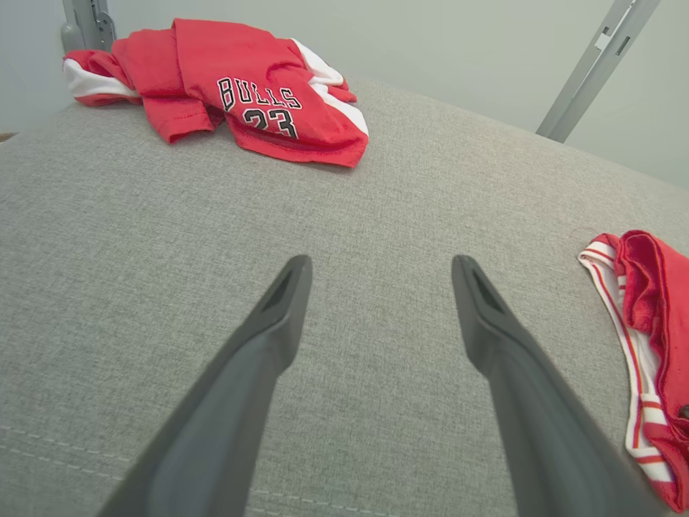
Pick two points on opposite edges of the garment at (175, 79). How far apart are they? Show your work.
Physical size: about 23.3 cm
Edge pixels: (64, 63), (351, 105)
Size in pixels = sqrt((351 - 64)^2 + (105 - 63)^2) = 290 px
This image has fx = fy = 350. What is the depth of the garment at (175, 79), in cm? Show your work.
Distance = focal length * physical size / size in pixels = 350 * 23.3 / 290 = 28.1 cm
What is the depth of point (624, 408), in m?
0.203
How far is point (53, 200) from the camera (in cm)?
20.0
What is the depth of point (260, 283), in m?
0.195
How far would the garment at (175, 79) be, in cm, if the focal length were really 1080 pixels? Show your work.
Distance = focal length * physical size / size in pixels = 1080 * 23.3 / 290 = 86.8 cm
